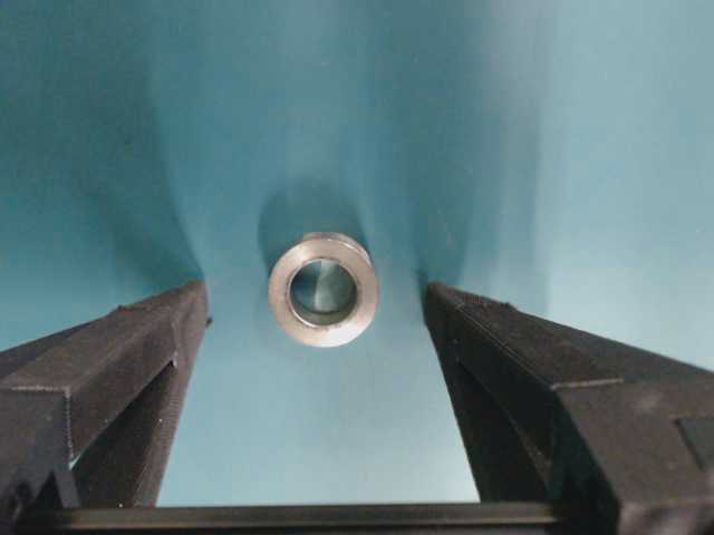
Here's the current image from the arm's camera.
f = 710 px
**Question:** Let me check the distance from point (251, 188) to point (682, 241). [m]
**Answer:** approx. 0.083 metres

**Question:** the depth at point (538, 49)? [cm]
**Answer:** approx. 12.9 centimetres

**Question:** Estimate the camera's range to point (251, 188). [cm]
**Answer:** approx. 13.1 centimetres

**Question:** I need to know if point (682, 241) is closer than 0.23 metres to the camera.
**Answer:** yes

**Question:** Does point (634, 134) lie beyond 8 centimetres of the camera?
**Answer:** yes

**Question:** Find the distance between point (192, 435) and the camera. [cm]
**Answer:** approx. 14.0 centimetres

